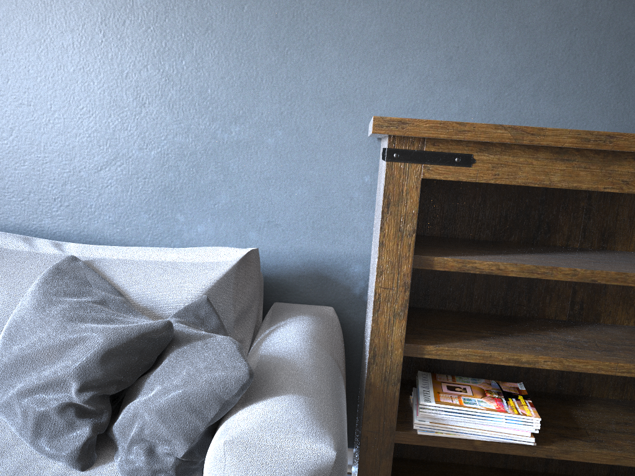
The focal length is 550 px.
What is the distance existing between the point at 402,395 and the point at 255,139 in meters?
0.91

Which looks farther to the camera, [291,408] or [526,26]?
[526,26]

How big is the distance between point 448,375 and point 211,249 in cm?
79

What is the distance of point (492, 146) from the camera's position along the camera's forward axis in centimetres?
127

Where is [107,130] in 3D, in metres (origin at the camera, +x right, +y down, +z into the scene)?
(-0.67, -0.37, 1.76)

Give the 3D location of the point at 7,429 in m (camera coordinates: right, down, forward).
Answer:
(-0.70, 0.41, 1.23)

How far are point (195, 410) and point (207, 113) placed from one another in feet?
3.26

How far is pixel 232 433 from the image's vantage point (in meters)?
0.98

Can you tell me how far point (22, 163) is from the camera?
1797 mm

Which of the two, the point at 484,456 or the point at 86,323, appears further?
the point at 484,456

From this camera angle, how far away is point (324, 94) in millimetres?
1688

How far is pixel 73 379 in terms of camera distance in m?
1.12

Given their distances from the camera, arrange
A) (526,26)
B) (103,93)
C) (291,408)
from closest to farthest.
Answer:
(291,408)
(526,26)
(103,93)

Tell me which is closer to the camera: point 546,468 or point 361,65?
point 361,65

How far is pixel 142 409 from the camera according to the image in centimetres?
110

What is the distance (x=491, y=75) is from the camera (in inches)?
64.7

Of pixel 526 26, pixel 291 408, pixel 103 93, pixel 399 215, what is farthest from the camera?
pixel 103 93

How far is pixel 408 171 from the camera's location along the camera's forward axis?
1.29 metres

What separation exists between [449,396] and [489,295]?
1.26 feet

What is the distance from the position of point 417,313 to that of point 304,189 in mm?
520

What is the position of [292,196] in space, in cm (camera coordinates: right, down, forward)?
(-8, -16, 175)

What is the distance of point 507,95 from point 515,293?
604 millimetres

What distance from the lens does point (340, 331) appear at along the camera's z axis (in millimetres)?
1679
